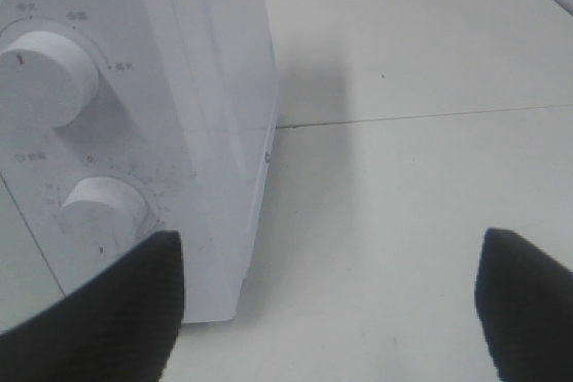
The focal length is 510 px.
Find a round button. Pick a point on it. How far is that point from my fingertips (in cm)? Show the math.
Where the fingertips would meet: pixel (330, 267), depth: about 12.0 cm
Round button: pixel (48, 75), depth: about 20.1 cm
Ahead = object depth - fingertip depth = 20.1 - 12.0 = 8.1 cm
Right of the fingertips: about -10.9 cm
Down from the fingertips: about -5.4 cm
Straight-line distance = sqrt(ahead^2 + right^2 + down^2) = sqrt(8.1^2 + (-10.9)^2 + (-5.4)^2) = 14.6 cm
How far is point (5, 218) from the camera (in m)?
0.261
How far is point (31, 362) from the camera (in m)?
0.067
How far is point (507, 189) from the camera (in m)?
0.423
